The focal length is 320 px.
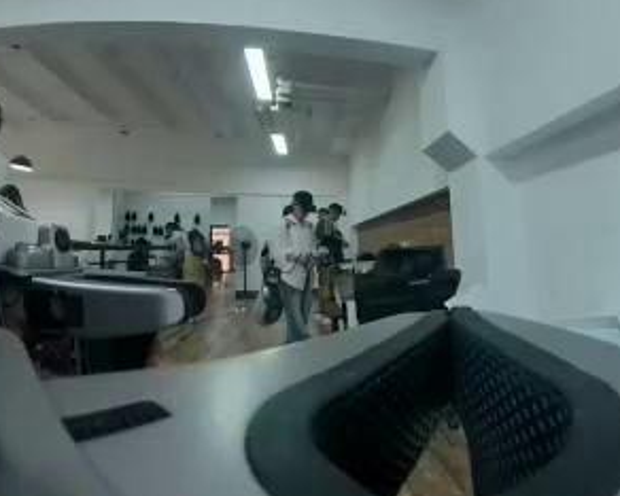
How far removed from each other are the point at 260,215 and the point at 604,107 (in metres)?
5.77

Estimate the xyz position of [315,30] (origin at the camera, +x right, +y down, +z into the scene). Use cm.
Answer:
(-5.1, -108.3, 145.4)

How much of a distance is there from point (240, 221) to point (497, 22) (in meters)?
5.52

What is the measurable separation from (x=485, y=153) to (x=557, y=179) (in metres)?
0.40

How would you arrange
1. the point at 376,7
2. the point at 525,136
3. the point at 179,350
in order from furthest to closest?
the point at 179,350 > the point at 376,7 > the point at 525,136

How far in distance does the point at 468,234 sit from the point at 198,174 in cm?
559.9

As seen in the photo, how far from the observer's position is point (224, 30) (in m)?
1.53

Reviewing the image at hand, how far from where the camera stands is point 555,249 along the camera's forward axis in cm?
108.5

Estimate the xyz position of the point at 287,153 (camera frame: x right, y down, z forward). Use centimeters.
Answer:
(-46.6, -169.1, 600.9)

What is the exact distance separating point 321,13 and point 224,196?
16.349ft

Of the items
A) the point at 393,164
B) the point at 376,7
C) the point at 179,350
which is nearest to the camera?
the point at 376,7

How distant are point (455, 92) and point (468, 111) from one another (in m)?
0.12

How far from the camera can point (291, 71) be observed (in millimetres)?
3435

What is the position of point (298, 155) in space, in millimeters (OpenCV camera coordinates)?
(-275, -1694, 6122)

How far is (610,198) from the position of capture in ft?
2.48

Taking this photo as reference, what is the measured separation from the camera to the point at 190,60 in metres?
4.08

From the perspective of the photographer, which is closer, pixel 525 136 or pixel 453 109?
pixel 525 136

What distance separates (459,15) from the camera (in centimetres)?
139.8

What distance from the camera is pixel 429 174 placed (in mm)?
2304

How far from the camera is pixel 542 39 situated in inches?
31.09

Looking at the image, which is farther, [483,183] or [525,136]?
[483,183]

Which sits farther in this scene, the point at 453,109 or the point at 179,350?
the point at 179,350

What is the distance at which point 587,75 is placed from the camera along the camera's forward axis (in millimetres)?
622
